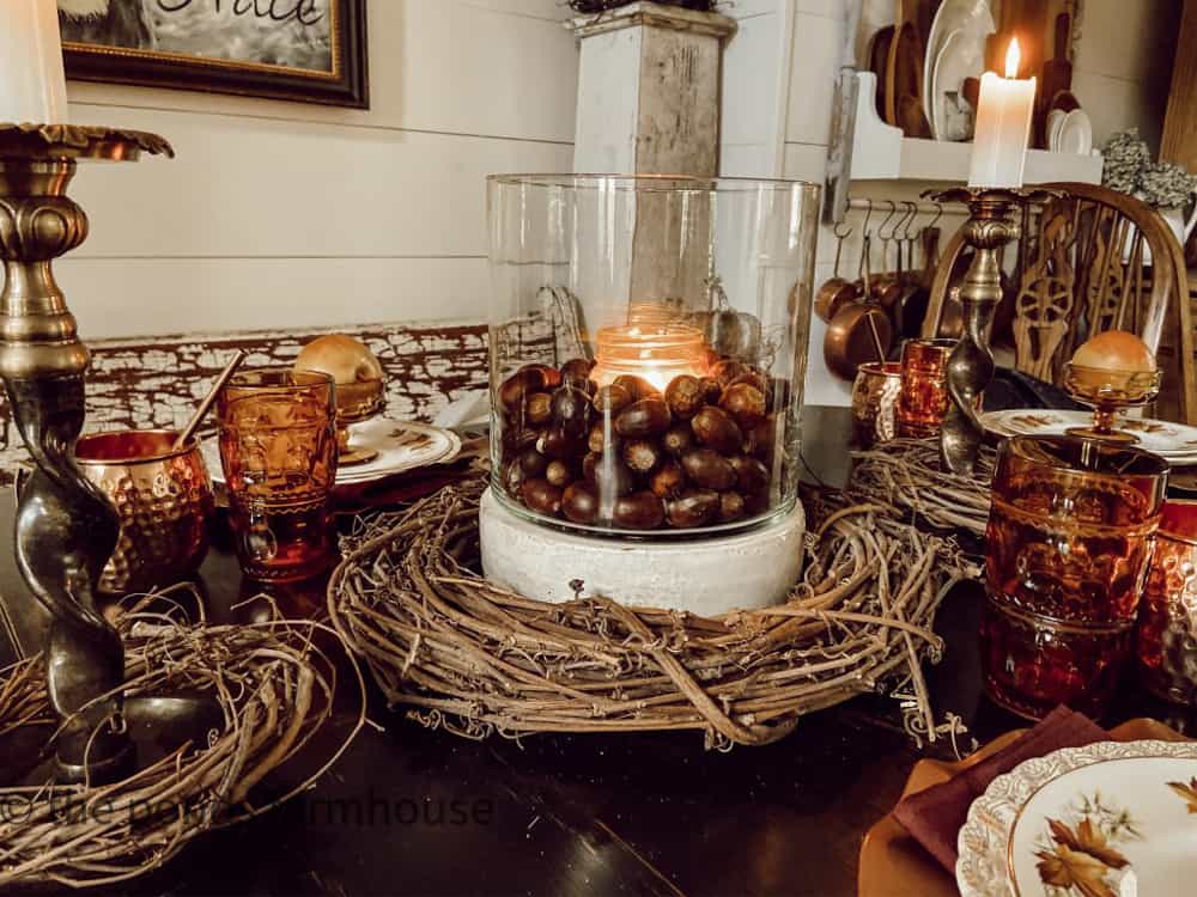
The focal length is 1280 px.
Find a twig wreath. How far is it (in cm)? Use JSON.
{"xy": [639, 652], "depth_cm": 68.0}
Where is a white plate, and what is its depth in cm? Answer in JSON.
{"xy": [380, 437], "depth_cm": 114.4}
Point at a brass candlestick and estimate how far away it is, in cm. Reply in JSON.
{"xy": [977, 316], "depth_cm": 104.2}
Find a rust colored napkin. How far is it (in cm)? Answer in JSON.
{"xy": [973, 781], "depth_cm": 59.6}
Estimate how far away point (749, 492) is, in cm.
79.4
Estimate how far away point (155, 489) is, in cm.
82.2
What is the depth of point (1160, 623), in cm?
71.8
